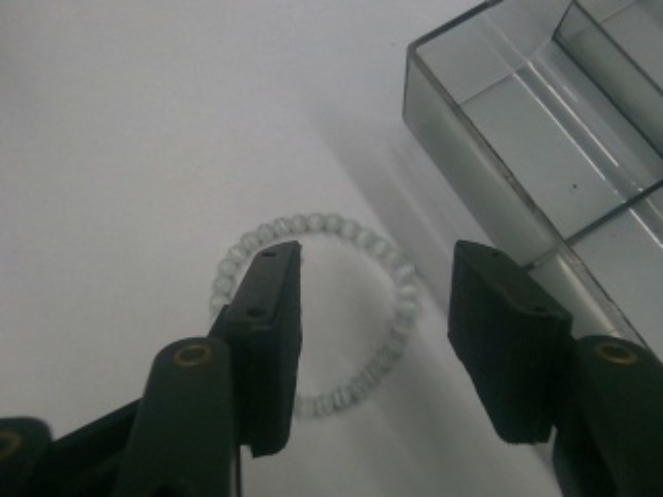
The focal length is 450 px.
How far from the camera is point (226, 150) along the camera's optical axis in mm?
161

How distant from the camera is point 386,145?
0.157 meters

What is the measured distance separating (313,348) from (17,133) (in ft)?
0.455

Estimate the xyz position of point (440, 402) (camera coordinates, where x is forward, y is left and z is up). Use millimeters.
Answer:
(134, -32, -46)

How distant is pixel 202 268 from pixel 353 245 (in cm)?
5.1

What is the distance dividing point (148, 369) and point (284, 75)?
0.114m

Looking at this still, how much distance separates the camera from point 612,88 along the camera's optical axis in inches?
6.04

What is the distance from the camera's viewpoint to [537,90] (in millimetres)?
156

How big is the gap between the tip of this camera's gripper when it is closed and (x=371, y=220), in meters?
0.041

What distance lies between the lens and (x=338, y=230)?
5.90 inches

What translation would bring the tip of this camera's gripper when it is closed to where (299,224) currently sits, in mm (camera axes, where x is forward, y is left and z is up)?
(38, 19, 14)

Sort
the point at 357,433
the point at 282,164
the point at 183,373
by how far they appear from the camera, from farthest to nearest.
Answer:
the point at 282,164 > the point at 357,433 > the point at 183,373

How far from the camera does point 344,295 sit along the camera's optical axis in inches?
5.68

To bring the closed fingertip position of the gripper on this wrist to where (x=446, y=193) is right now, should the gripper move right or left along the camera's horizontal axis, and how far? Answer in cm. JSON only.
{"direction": "right", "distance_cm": 3.0}

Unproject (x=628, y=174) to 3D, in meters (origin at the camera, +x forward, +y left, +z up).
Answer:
(0.147, -0.097, 0.024)

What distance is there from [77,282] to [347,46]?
12.8 cm

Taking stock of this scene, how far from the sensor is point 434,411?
5.25 inches

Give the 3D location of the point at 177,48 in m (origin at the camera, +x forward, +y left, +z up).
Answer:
(0.174, 0.060, 0.078)

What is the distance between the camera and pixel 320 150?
15.8cm

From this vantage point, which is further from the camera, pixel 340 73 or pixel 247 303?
pixel 340 73

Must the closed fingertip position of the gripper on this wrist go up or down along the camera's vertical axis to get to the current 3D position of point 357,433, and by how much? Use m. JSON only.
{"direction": "down", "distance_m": 0.048}

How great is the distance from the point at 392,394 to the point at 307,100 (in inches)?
4.16

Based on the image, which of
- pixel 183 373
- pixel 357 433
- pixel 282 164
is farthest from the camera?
pixel 282 164

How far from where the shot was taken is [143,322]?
0.479ft

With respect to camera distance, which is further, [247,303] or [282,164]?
[282,164]

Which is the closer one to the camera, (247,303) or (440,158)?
(247,303)

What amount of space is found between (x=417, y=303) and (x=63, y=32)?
175 mm
